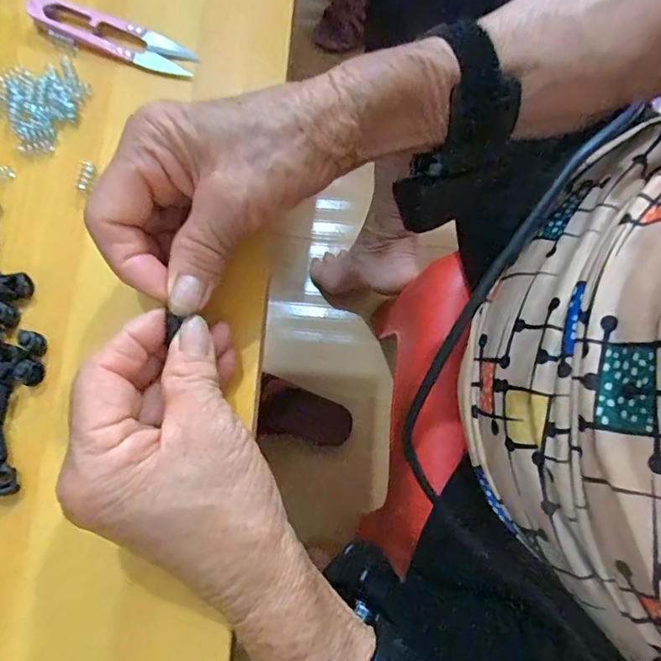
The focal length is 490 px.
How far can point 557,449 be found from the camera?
0.239 metres

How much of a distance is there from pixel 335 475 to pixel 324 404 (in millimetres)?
105

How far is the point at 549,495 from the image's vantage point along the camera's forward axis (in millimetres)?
250

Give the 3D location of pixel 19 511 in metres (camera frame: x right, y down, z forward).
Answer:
(-0.148, 0.087, 0.232)

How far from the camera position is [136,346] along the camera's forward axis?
0.203 meters

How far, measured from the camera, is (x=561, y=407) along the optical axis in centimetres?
23.7

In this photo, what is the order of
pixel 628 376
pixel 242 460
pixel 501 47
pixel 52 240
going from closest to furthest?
pixel 242 460
pixel 628 376
pixel 501 47
pixel 52 240

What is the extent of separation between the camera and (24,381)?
0.798 feet

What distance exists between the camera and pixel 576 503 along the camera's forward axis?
0.772ft

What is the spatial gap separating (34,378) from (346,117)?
0.643 feet

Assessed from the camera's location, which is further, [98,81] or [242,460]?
[98,81]

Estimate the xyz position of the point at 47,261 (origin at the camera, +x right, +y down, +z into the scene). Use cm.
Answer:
(-15.1, -3.6, 26.5)

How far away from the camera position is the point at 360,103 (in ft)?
0.721

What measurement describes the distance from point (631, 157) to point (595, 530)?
201 mm

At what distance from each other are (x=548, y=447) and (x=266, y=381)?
1.665 ft

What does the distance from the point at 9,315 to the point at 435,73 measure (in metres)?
0.238

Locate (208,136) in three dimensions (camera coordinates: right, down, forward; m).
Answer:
(-0.050, -0.078, 0.203)

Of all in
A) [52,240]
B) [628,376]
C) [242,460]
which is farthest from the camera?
[52,240]

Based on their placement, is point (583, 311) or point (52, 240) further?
point (52, 240)

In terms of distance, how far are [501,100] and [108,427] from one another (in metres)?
0.235

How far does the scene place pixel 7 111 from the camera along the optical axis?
0.929 ft

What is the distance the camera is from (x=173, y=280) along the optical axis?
0.215 m

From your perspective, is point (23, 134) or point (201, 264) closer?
point (201, 264)
